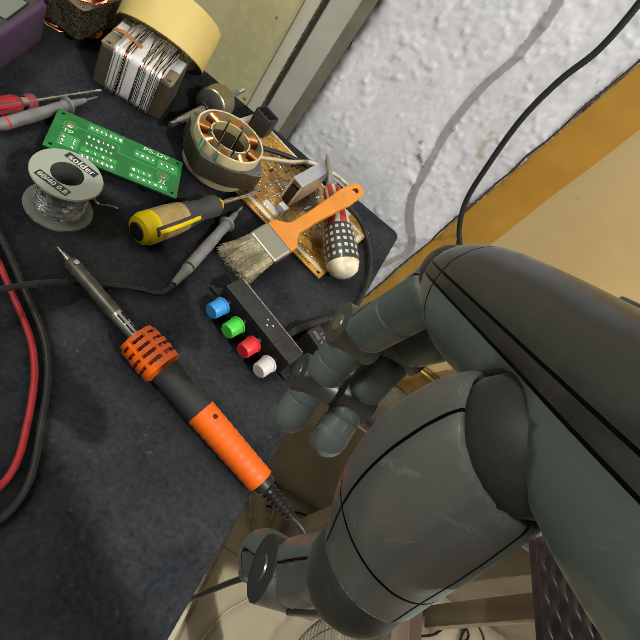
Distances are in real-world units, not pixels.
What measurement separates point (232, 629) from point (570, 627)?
683mm

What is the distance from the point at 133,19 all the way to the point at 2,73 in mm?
114

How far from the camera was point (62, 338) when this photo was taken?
0.941 feet

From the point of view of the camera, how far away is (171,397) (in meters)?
0.293

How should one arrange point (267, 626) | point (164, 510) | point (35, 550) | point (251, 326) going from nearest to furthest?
point (35, 550)
point (164, 510)
point (251, 326)
point (267, 626)

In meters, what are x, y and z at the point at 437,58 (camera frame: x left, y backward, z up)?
(-0.116, -0.477, 0.258)

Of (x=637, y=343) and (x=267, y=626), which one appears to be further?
(x=267, y=626)

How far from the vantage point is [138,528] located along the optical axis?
0.259 meters

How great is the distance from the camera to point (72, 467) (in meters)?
0.256

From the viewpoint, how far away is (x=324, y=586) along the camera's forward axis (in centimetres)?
10.9

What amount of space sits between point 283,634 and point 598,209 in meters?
0.942

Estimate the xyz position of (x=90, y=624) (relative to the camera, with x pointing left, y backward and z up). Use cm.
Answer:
(10.8, -22.8, -14.3)

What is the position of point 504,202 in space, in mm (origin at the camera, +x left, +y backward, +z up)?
(-207, -545, 132)

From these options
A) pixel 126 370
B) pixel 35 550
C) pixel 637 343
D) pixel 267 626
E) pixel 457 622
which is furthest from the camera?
pixel 457 622

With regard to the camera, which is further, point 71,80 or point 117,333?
point 71,80

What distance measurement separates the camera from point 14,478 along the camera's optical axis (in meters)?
0.240

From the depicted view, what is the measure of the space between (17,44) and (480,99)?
16.11 inches

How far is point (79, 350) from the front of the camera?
289 millimetres

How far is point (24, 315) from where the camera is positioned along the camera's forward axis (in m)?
0.278

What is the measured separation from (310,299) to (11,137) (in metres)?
0.248

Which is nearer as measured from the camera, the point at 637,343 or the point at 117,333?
the point at 637,343

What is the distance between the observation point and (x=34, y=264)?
0.300 metres

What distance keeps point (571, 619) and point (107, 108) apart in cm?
61.8
